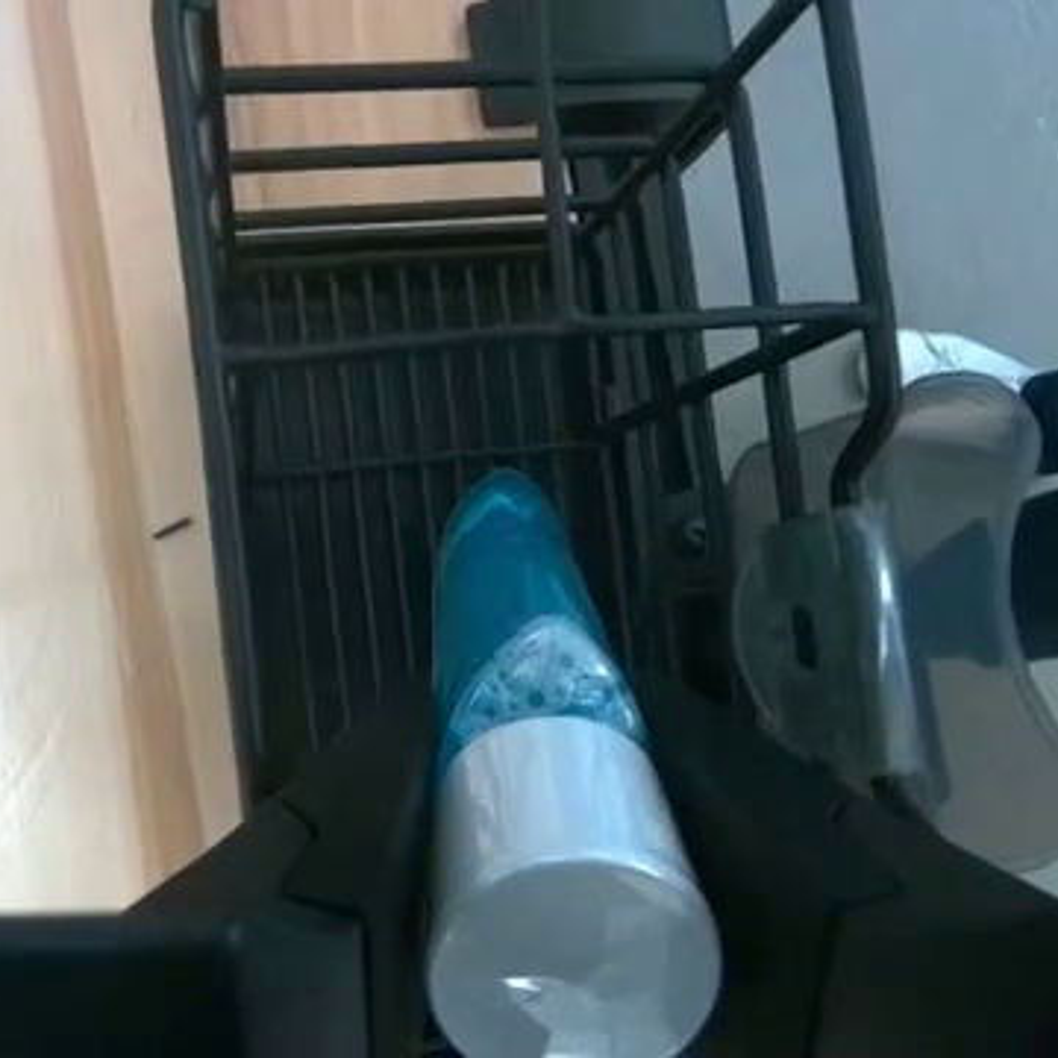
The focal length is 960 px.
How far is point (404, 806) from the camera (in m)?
0.073
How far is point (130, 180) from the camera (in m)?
0.186
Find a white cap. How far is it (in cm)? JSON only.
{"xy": [574, 959], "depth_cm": 7.1}
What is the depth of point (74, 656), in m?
0.179
